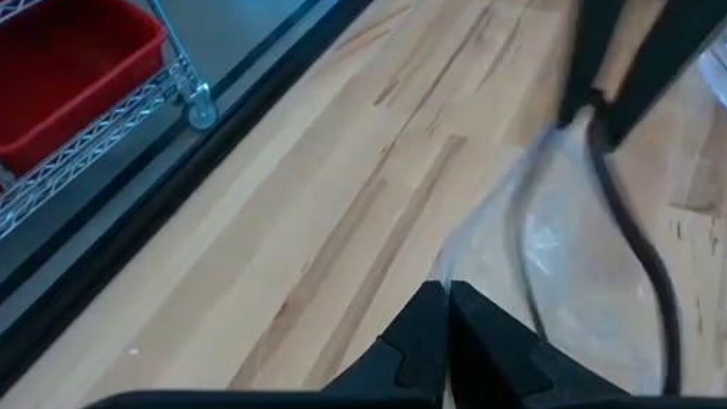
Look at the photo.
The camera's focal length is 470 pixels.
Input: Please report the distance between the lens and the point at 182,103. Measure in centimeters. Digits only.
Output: 173.2
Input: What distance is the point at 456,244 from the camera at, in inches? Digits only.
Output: 13.1
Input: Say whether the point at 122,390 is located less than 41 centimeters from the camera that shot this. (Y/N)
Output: Y.
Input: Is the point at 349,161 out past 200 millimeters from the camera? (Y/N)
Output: Y.
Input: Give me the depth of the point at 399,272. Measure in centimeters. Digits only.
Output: 33.2
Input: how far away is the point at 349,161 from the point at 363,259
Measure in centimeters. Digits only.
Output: 10.7
